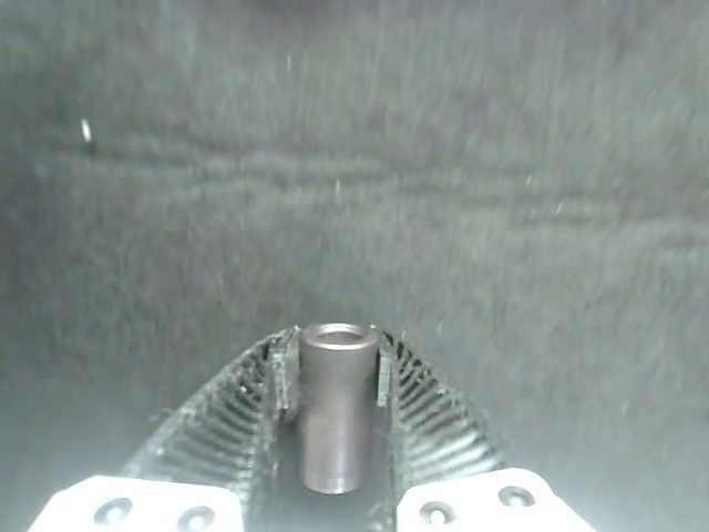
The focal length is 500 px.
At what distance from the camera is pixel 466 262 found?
0.15m

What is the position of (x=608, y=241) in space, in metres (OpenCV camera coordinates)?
(0.074, -0.005, 0.145)

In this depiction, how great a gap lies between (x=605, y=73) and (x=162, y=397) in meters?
0.16

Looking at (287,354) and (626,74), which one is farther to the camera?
(626,74)

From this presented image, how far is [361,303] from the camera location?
145 mm

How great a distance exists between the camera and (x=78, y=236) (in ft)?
0.48

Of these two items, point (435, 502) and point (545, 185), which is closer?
point (435, 502)

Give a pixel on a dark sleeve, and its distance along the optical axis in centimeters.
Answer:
(335, 405), 12.1 centimeters

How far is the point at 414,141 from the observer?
0.15 m

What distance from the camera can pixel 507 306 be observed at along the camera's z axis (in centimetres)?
14.4

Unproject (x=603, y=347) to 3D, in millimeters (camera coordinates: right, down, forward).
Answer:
(71, 25, 142)

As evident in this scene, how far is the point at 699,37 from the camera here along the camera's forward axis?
0.485 feet

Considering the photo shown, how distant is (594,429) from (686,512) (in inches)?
1.40

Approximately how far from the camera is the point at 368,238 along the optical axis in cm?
14.6

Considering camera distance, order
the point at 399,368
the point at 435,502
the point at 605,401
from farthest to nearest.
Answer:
the point at 605,401, the point at 399,368, the point at 435,502

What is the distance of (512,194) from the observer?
146 mm

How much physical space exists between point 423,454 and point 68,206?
0.12 metres

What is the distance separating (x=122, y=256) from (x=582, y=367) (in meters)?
0.13
